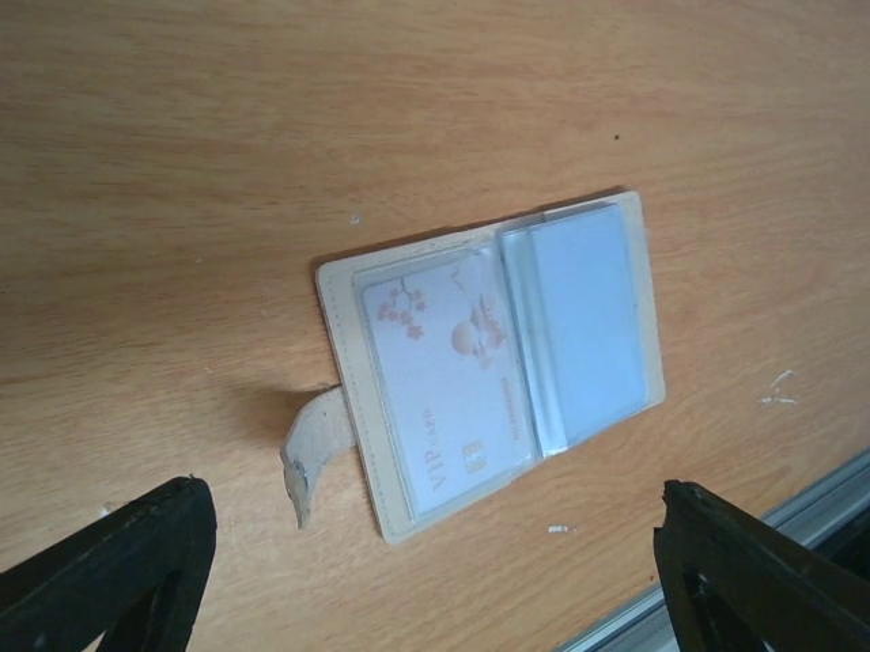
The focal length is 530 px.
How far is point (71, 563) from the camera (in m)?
0.06
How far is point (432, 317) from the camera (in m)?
0.19
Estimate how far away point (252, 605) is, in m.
0.17
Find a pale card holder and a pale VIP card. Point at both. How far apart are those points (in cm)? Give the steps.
Pale card holder: pixel (494, 345), depth ≈ 20.7 cm
Pale VIP card: pixel (439, 325), depth ≈ 19.4 cm
Difference across the image ≈ 2.3 cm
Depth difference = 20.7 - 19.4 = 1.3 cm
Total distance = sqrt(difference across the image^2 + depth difference^2) = sqrt(2.3^2 + 1.3^2) = 2.6 cm
